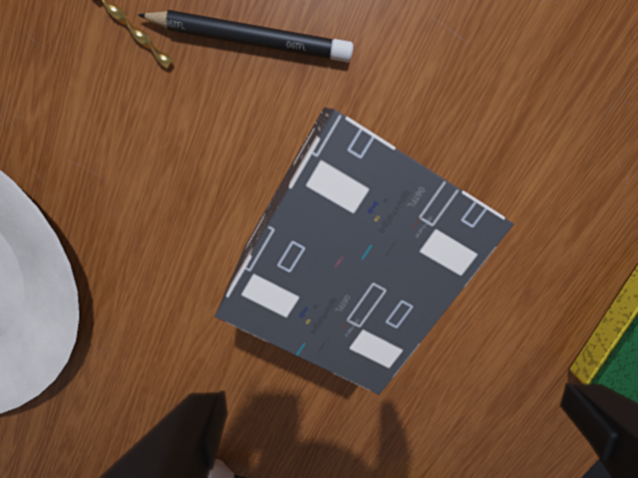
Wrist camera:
In the eye-in-hand camera, the up/down gap between the gripper's aim and the pen at (251, 35) is 3.8 in up.
Seen from the wrist camera, the drill bit at (138, 33) is offset from the fingertips by 4.4 in left.
Measured sideways from the fingers, the position of the spot at (163, 411) is 5.4 in left.
